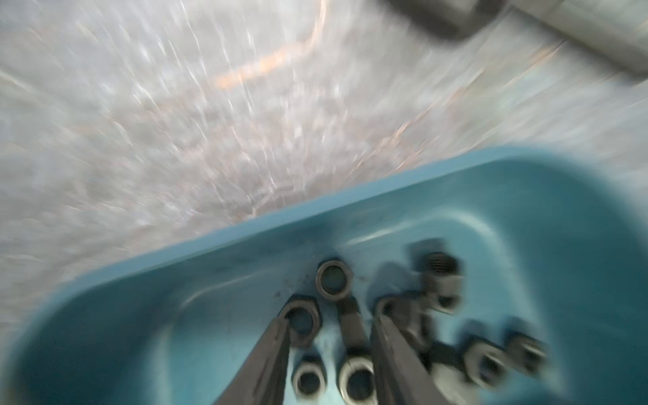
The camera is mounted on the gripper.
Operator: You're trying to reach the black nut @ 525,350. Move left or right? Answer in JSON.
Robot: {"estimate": "right"}
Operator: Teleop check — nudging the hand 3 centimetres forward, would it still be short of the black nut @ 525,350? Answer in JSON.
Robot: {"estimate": false}
